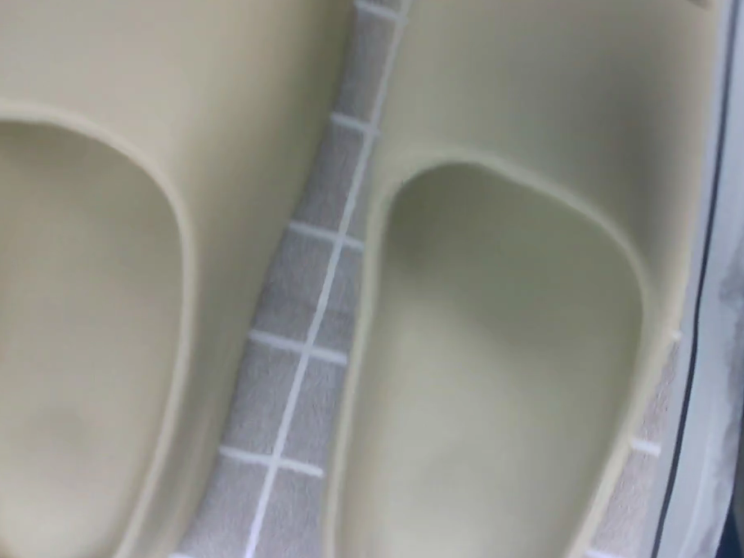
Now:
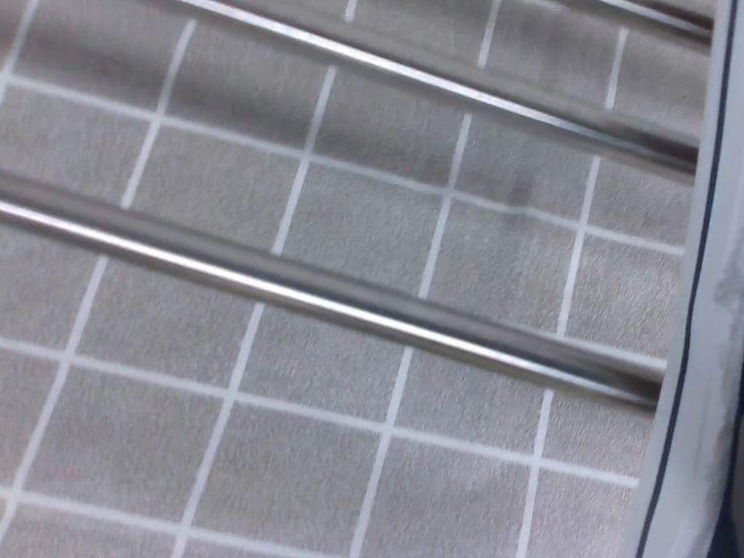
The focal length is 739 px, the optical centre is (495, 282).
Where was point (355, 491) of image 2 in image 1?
out of view
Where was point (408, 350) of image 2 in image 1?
out of view
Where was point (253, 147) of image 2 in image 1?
out of view
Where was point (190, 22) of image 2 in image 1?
out of view
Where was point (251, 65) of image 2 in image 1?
out of view
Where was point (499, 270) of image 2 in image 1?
out of view
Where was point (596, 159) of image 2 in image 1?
out of view
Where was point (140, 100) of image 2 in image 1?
out of view
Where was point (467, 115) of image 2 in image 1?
out of view
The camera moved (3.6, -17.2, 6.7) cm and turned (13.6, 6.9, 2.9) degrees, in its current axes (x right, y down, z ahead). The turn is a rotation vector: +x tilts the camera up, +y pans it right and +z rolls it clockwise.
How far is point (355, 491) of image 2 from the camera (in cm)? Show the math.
Same point in image 1: out of view, so can't triangulate
Estimated depth ≈ 23.0 cm
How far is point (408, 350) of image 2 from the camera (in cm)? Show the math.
Same point in image 1: out of view, so can't triangulate
Estimated depth ≈ 24.3 cm
